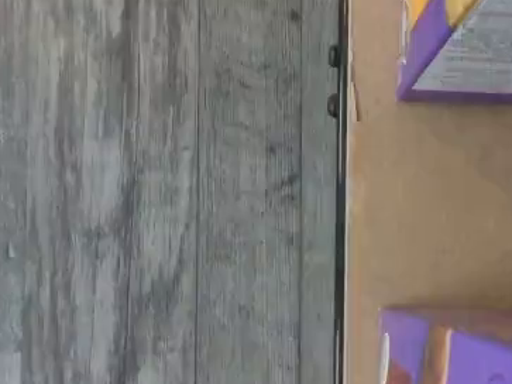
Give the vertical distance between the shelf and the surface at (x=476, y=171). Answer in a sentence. It's 0.0cm up.
